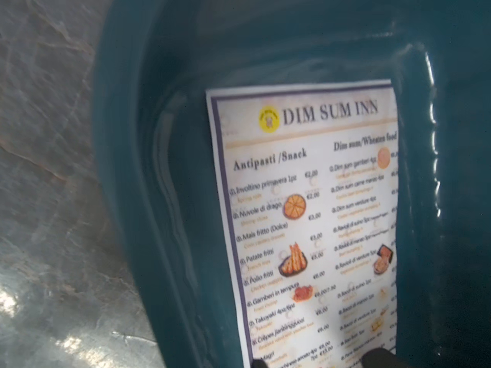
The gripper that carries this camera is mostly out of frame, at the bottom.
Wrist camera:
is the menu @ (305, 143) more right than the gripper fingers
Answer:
Yes.
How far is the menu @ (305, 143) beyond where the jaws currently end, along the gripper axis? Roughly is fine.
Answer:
Roughly 8 centimetres.
